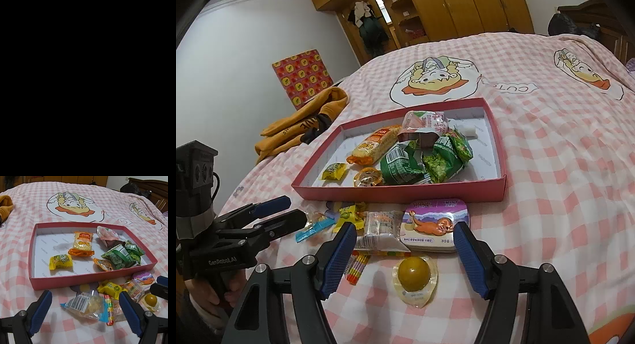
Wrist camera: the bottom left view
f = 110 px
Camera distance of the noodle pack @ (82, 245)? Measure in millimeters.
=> 213 mm
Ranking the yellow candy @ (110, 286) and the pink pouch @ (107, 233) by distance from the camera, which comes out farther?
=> the pink pouch
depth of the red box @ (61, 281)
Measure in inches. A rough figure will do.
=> 6 in
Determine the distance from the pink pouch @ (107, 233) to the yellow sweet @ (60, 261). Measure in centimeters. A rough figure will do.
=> 13 cm
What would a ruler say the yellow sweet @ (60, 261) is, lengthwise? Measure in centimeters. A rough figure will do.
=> 4 cm
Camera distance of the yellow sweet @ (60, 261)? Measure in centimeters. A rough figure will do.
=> 18 cm
